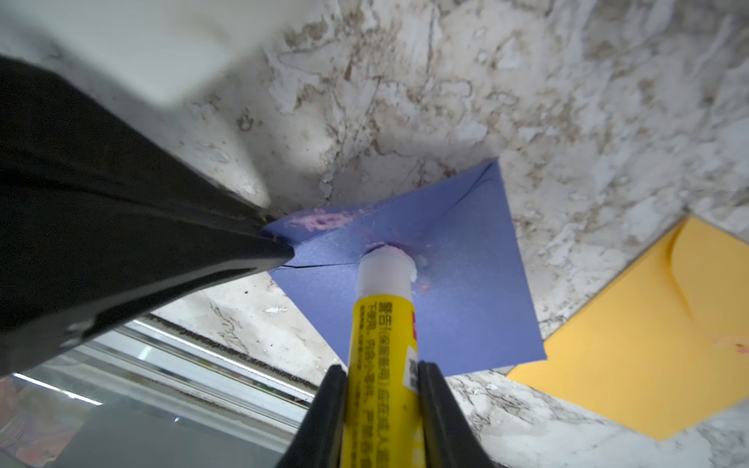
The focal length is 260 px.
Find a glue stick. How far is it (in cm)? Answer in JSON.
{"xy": [383, 429], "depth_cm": 6.2}
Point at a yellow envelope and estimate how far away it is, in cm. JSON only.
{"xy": [648, 356], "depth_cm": 13.2}
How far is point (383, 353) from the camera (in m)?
0.07
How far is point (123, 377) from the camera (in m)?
0.18
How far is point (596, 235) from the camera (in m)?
0.10
